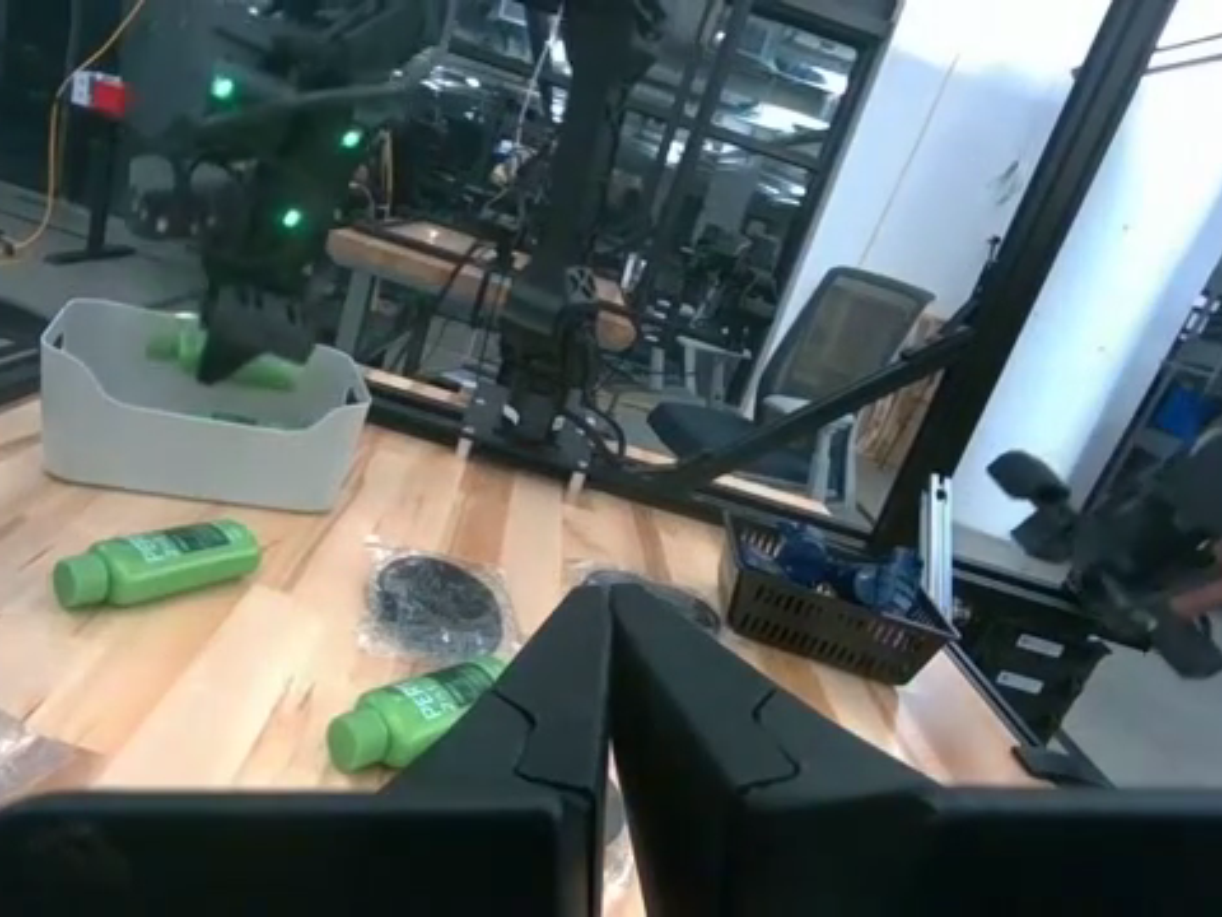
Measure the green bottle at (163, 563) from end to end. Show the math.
Actual size ≈ 10.1 cm
Edge pixels: (53, 583), (261, 547)
Apparent size = √((261 - 53)² + (583 - 547)²) = 211 px
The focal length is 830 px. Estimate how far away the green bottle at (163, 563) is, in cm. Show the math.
Depth = focal length × actual size / apparent size = 830 × 10.1 / 211 = 39.7 cm
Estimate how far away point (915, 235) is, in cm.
354.8
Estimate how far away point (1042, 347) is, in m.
3.494
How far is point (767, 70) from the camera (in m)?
3.605
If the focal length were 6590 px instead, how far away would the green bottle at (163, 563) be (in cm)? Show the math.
Depth = focal length × actual size / apparent size = 6590 × 10.1 / 211 = 315.4 cm
